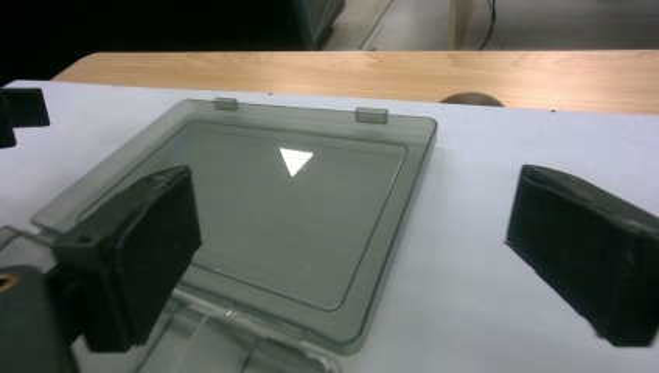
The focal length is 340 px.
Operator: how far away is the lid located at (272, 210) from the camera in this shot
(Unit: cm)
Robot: 19.9 centimetres
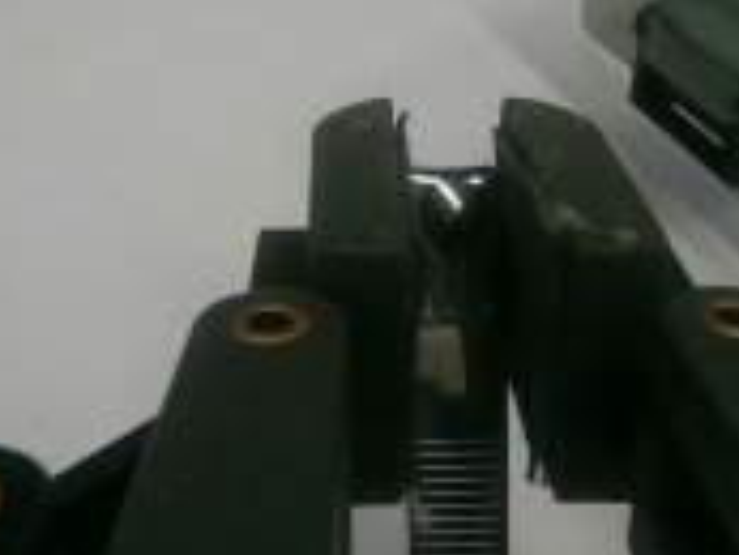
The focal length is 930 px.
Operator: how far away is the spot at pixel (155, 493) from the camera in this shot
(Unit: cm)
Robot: 5.8 centimetres
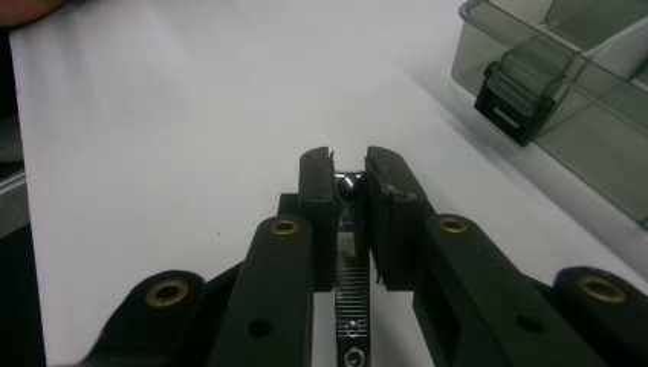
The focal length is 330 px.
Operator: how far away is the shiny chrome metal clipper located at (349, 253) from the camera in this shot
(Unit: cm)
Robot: 8.8 centimetres
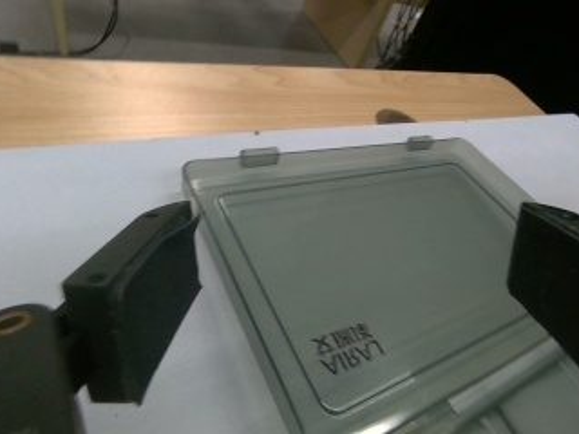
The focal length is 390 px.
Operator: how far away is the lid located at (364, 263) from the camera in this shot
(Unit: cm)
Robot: 19.8 centimetres
